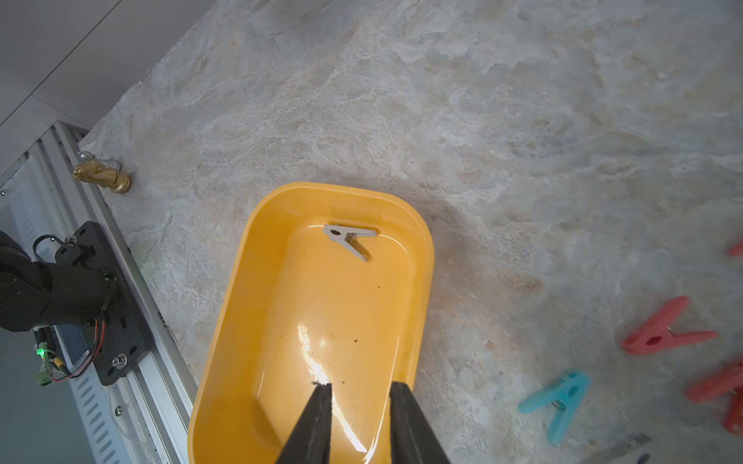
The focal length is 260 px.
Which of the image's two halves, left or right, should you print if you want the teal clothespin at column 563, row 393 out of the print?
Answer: left
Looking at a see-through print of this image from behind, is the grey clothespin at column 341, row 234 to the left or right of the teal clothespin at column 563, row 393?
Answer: right
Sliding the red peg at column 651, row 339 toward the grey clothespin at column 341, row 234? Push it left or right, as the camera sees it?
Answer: left
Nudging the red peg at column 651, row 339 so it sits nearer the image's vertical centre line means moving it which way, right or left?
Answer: left
